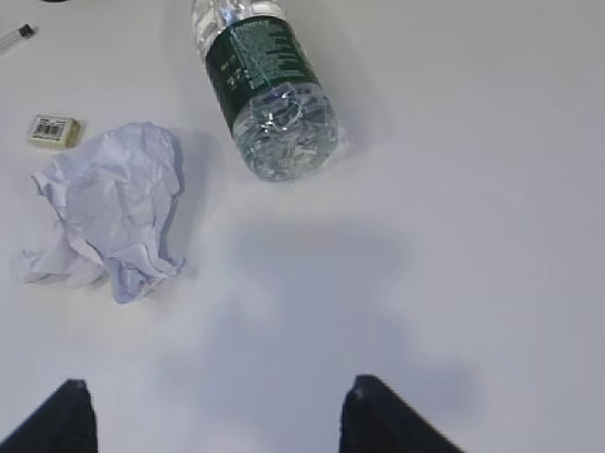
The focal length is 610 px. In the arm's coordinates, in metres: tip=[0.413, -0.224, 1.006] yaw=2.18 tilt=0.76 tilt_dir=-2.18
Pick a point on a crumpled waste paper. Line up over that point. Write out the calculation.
Crumpled waste paper: at (113, 208)
Going straight down, the gripper lands at: (335, 423)
Offset right in the picture ≈ -0.114 m
Offset up in the picture ≈ 0.121 m
Picture right, in the arm's axes = (cos(yaw), sin(yaw)) = (cos(2.18), sin(2.18)) = (-0.572, 0.820)
Picture up, in the arm's axes = (-sin(yaw), cos(yaw)) = (-0.820, -0.572)
Move = offset right × picture right + offset up × picture up = -0.114 × (-0.572, 0.820) + 0.121 × (-0.820, -0.572) = (-0.034, -0.163) m
New position = tip + move = (0.413, -0.224) + (-0.034, -0.163) = (0.379, -0.387) m
Distance to move = √((-0.034)² + (-0.163)²) = 0.167 m
Lined up to begin with (within 0.02 m)? 0.167 ≥ 0.02, so no
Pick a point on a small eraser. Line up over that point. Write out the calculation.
Small eraser: at (53, 131)
Going straight down, the gripper lands at: (335, 423)
Offset right in the picture ≈ -0.187 m
Offset up in the picture ≈ 0.206 m
Picture right, in the arm's axes = (cos(yaw), sin(yaw)) = (cos(2.18), sin(2.18)) = (-0.572, 0.820)
Picture up, in the arm's axes = (-sin(yaw), cos(yaw)) = (-0.820, -0.572)
Move = offset right × picture right + offset up × picture up = -0.187 × (-0.572, 0.820) + 0.206 × (-0.820, -0.572) = (-0.062, -0.271) m
New position = tip + move = (0.413, -0.224) + (-0.062, -0.271) = (0.351, -0.495) m
Distance to move = √((-0.062)² + (-0.271)²) = 0.278 m
Lined up to begin with (within 0.02 m)? 0.278 ≥ 0.02, so no
